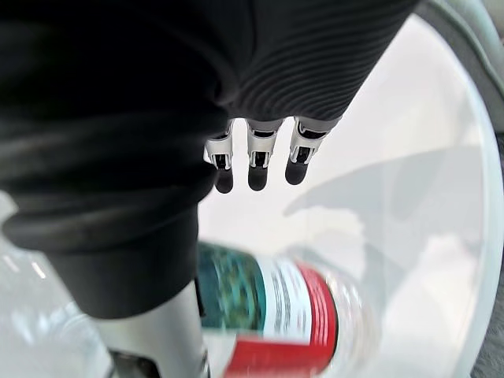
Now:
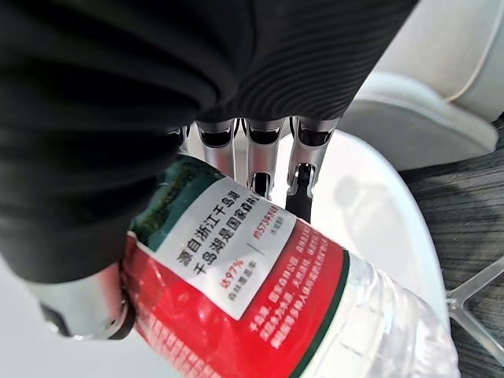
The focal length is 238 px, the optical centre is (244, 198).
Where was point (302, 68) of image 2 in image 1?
on the gripper
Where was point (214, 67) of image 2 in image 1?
on the gripper
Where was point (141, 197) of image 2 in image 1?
on the gripper
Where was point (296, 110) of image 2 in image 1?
on the gripper
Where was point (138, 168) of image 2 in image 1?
on the gripper
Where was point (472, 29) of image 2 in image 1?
out of view
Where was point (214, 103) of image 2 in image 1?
on the gripper
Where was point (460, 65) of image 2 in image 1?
out of view
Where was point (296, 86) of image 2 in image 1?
on the gripper
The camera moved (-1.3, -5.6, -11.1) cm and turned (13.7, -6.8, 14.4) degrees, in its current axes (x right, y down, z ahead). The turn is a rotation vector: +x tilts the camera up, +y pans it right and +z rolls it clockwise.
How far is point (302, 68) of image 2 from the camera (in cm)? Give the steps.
Same point in image 1: it moves with the camera, so can't triangulate
Estimated depth ≈ 6.2 cm
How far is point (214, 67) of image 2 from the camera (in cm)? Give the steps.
Same point in image 1: it moves with the camera, so can't triangulate
Estimated depth ≈ 5.3 cm
